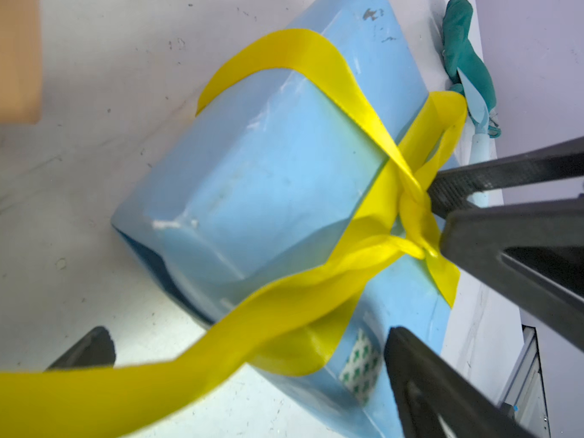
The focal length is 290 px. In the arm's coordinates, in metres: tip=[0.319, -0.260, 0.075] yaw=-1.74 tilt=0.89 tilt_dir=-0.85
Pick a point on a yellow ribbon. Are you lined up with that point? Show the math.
Yellow ribbon: pixel (86, 412)
Going straight down, the gripper lands at: (254, 343)
Offset right in the image ~ -0.051 m
Offset up in the image ~ 0.004 m
Image right, in the arm's axes = (cos(yaw), sin(yaw)) = (cos(-1.74), sin(-1.74)) = (-0.168, -0.986)
Image up, in the arm's axes = (-sin(yaw), cos(yaw)) = (0.986, -0.168)
Move = offset right * image right + offset up * image up = -0.051 * (-0.168, -0.986) + 0.004 * (0.986, -0.168) = (0.013, 0.050) m
Goal = tip + move = (0.319, -0.260) + (0.013, 0.050) = (0.332, -0.210) m
Length of the move = sqrt(0.013**2 + 0.050**2) = 0.052 m
Lined up (within 0.02 m)? 0.052 >= 0.02, so no
